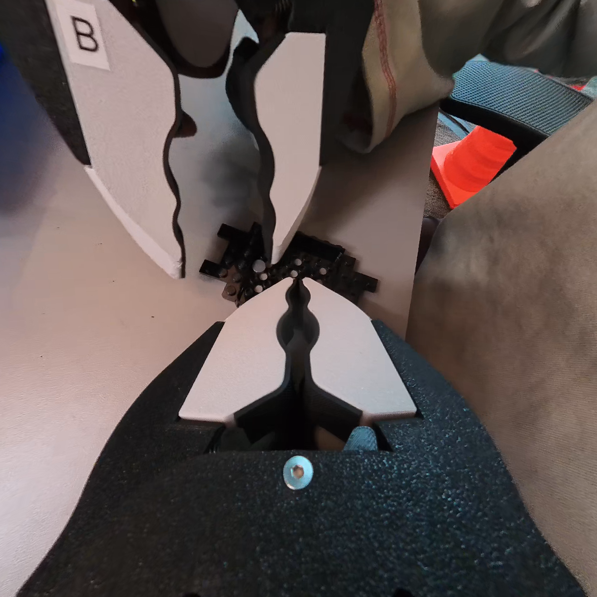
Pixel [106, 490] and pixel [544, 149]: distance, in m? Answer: 0.260 m
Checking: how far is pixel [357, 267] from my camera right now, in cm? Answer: 15.7 cm
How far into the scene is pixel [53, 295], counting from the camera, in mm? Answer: 128 mm
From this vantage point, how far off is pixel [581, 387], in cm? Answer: 11.7 cm
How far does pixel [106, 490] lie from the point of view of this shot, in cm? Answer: 5.1 cm
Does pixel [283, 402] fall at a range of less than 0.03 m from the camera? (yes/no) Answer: no
